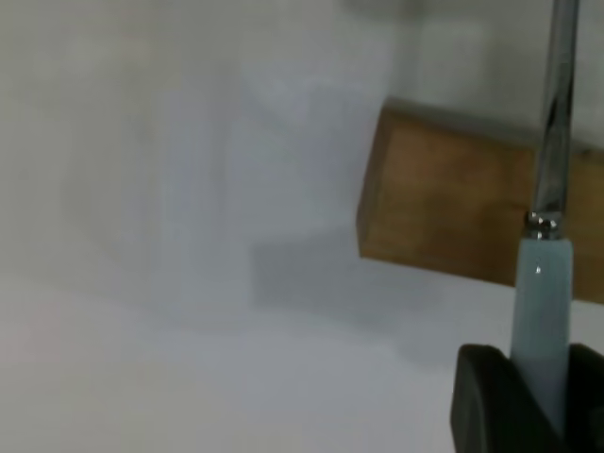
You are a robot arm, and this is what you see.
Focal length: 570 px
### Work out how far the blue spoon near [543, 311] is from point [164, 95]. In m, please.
0.105 m

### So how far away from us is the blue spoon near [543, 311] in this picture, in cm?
11.4 cm

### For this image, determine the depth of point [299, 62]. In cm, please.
14.6 cm

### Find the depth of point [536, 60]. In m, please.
0.143 m

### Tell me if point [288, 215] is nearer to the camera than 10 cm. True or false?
false

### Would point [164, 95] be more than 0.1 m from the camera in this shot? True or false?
true

